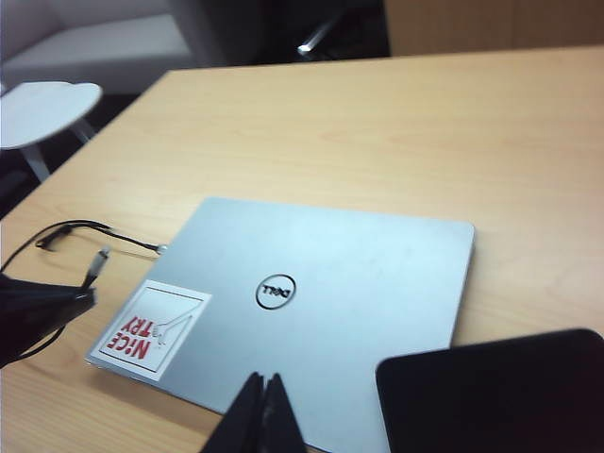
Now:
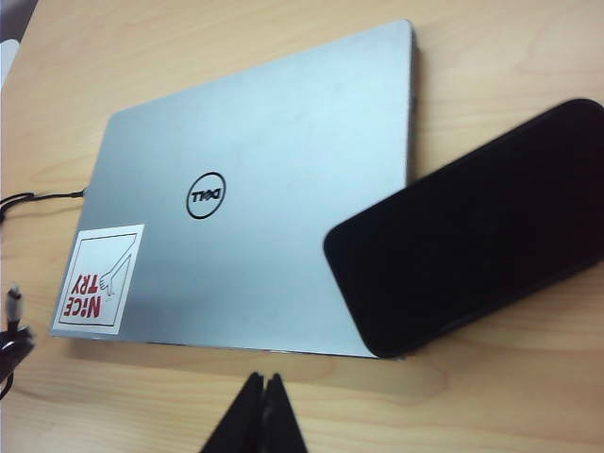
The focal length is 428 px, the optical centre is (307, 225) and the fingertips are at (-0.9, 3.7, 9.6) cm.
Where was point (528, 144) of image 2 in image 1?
[547, 350]
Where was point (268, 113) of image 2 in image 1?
[346, 248]
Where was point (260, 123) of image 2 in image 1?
[338, 253]
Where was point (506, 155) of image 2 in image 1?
[531, 351]
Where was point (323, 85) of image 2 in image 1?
[397, 245]
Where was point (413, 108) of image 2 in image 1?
[463, 289]
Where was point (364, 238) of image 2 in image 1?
[414, 375]
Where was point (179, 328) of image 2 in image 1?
[220, 395]
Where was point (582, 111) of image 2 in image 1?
[589, 340]
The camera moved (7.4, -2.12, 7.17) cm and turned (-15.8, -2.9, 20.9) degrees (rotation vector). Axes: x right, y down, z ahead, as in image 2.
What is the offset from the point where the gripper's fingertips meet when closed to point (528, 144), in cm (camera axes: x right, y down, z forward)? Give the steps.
In image 1: (547, 350)
Lens distortion: small
Without the rotation = (547, 350) rotated by (15.8, 2.9, -20.9) degrees = (581, 135)
Shift in x = 581 - 528 = 53 px
Pixels from centre = 581 - 307 = 274 px
Depth = (focal length * move right - pixels from centre * move ahead) / shift = (428 * 7.4 - 274 * 7.17) / 53 = (3167.2 - 1964.58) / 53 = 1202.62 / 53 = 22.7 cm
Right of the camera = (x - centre x) * depth / focal length = (528 - 307) * 22.7 / 428 = 11.7 cm
Down from the camera = (y - centre y) * depth / focal length = (144 - 225) * 22.7 / 428 = -4.3 cm
From the fingertips = (right, down, depth) - fingertips = (11.7, -4.3, 22.7) - (-0.9, 3.7, 9.6) = (12.6, -8.0, 13.1) cm
Between the fingers? no
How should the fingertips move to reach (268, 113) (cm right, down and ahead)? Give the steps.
In image 1: (346, 248)
Lens distortion: small
Without the rotation = (346, 248) rotated by (15.8, 2.9, -20.9) degrees = (353, 111)
Shift in x = 353 - 268 = 85 px
Pixels from centre = 353 - 307 = 46 px
Depth = (focal length * move right - pixels from centre * move ahead) / shift = (428 * 7.4 - 46 * 7.17) / 85 = (3167.2 - 329.82) / 85 = 2837.38 / 85 = 33.4 cm
Right of the camera = (x - centre x) * depth / focal length = (268 - 307) * 33.4 / 428 = -3.0 cm
Down from the camera = (y - centre y) * depth / focal length = (113 - 225) * 33.4 / 428 = -8.7 cm
From the fingertips = (right, down, depth) - fingertips = (-3.0, -8.7, 33.4) - (-0.9, 3.7, 9.6) = (-2.1, -12.4, 23.8) cm
Between the fingers? no
